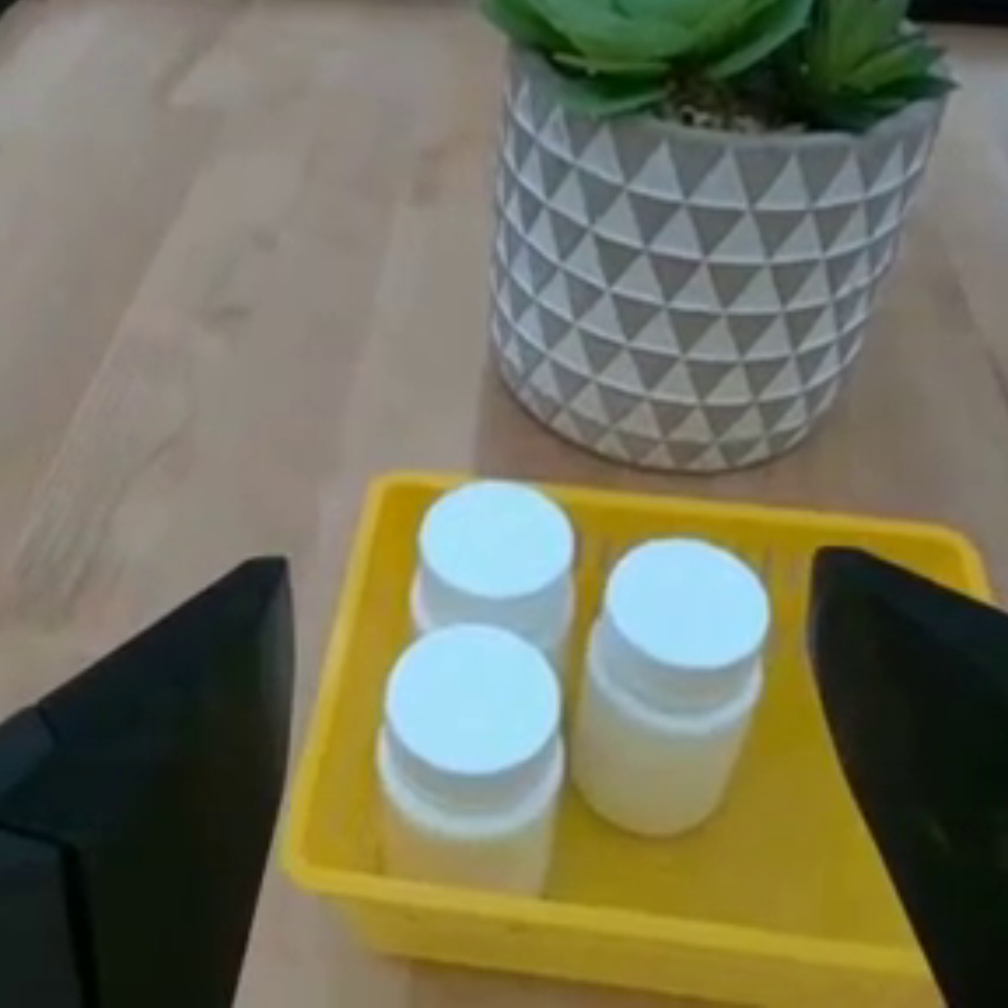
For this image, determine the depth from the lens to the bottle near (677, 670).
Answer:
0.235 m
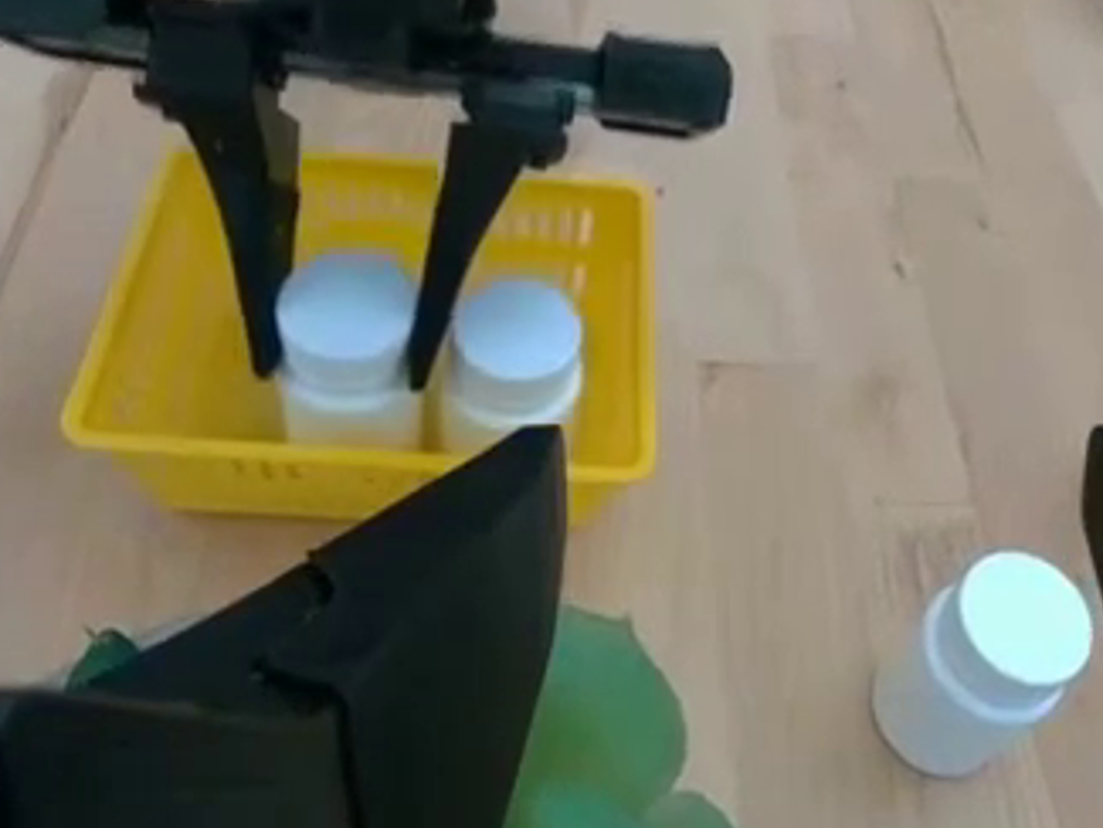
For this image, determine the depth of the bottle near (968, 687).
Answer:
0.283 m
